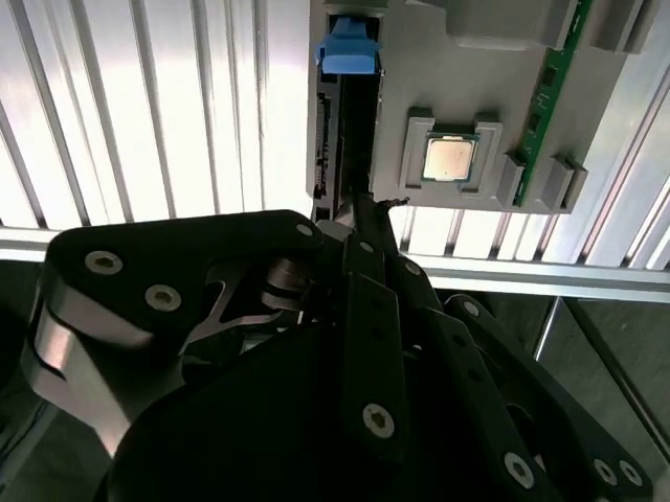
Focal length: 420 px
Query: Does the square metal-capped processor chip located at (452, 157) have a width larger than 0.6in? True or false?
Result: True.
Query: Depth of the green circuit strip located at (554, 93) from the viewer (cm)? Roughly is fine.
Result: 26cm.
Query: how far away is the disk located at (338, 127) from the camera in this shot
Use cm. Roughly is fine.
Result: 15cm.
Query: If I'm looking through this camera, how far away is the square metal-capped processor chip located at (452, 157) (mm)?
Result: 294mm.
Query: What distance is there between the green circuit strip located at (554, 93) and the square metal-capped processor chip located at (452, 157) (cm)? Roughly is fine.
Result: 7cm.
